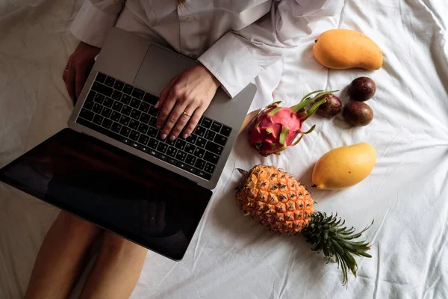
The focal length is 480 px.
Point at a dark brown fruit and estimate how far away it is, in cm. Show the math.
Location: (358, 113)
Edges: (343, 111), (372, 116)
Size in pixels = √((372 - 343)² + (116 - 111)²) = 29 px
Actual size ≈ 6.1 cm
Distance from the camera = focal length × actual size / size in pixels = 480 × 6.1 / 29 = 101.0 cm
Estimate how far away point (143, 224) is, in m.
0.776
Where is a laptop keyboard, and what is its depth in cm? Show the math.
Location: (140, 128)
Edges: (86, 98), (218, 159)
Size in pixels = √((218 - 86)² + (159 - 98)²) = 145 px
Actual size ≈ 25.3 cm
Distance from the camera = focal length × actual size / size in pixels = 480 × 25.3 / 145 = 83.8 cm
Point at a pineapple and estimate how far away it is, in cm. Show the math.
Location: (297, 215)
Edges: (240, 172), (369, 257)
Size in pixels = √((369 - 240)² + (257 - 172)²) = 154 px
Actual size ≈ 29.1 cm
Distance from the camera = focal length × actual size / size in pixels = 480 × 29.1 / 154 = 90.7 cm
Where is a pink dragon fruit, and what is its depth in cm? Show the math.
Location: (282, 125)
Edges: (252, 146), (337, 90)
Size in pixels = √((337 - 252)² + (146 - 90)²) = 102 px
Actual size ≈ 19.9 cm
Distance from the camera = focal length × actual size / size in pixels = 480 × 19.9 / 102 = 93.6 cm
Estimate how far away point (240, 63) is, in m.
0.835
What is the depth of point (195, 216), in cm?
79.3
